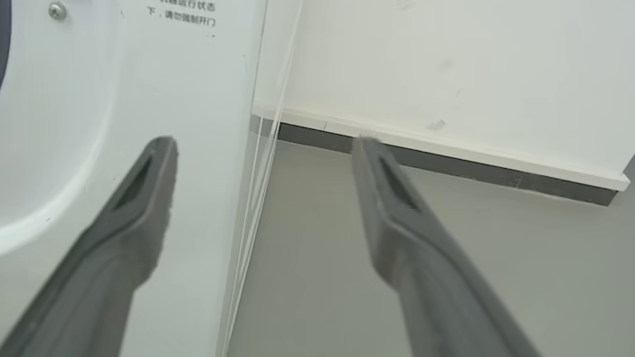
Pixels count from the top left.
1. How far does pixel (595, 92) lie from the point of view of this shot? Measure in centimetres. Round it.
~85 cm
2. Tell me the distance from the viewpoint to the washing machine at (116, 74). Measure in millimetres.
~196 mm
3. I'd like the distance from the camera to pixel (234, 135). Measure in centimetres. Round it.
~21 cm
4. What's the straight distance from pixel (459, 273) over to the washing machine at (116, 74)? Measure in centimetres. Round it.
~18 cm
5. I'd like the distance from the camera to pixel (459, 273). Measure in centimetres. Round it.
~8 cm
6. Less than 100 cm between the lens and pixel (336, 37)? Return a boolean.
true
